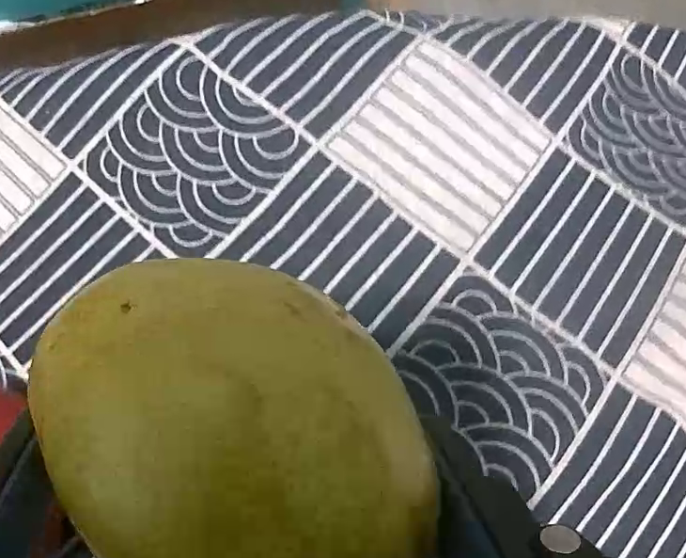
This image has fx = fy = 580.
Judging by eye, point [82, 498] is 8.4 centimetres from the camera.
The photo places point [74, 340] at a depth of 9.3 centimetres.
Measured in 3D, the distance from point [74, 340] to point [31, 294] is 13.8 centimetres.
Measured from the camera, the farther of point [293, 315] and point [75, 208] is point [75, 208].
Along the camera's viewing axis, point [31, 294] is 20.8 centimetres out.
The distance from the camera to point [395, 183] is 23.0 centimetres.
